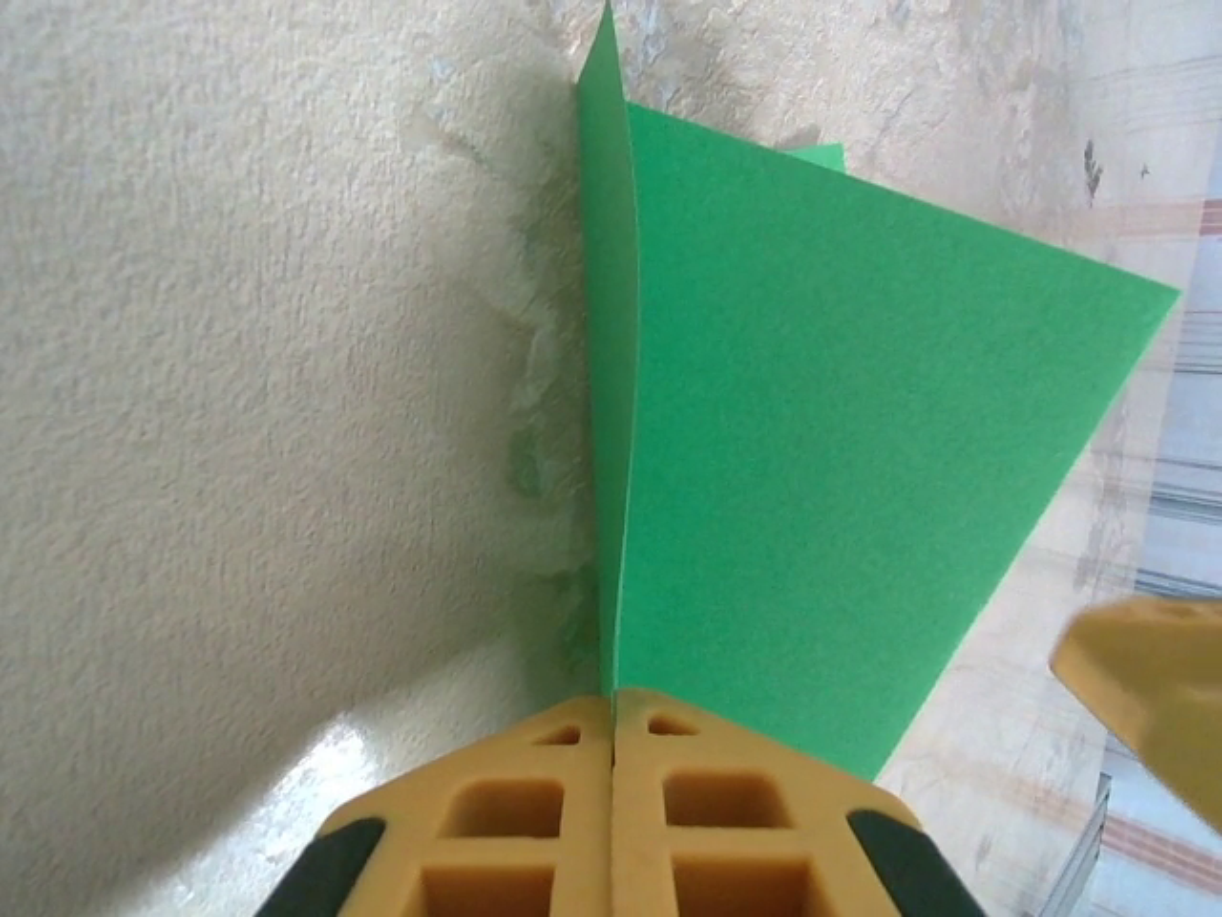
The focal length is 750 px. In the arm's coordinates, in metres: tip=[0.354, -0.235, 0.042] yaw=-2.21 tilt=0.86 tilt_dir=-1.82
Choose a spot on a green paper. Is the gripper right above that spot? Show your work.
Green paper: at (863, 377)
Where the gripper would land: (488, 666)
Offset right in the picture ~ 0.048 m
Offset up in the picture ~ 0.042 m
Picture right, in the arm's axes = (cos(yaw), sin(yaw)) = (cos(-2.21), sin(-2.21)) = (-0.597, -0.803)
Picture up, in the arm's axes = (-sin(yaw), cos(yaw)) = (0.803, -0.597)
Move = offset right * picture right + offset up * picture up = 0.048 * (-0.597, -0.803) + 0.042 * (0.803, -0.597) = (0.005, -0.064) m
Goal = tip + move = (0.354, -0.235) + (0.005, -0.064) = (0.359, -0.299) m
Length of the move = sqrt(0.005**2 + (-0.064)**2) = 0.064 m
Lined up (within 0.02 m)? 0.064 >= 0.02, so no
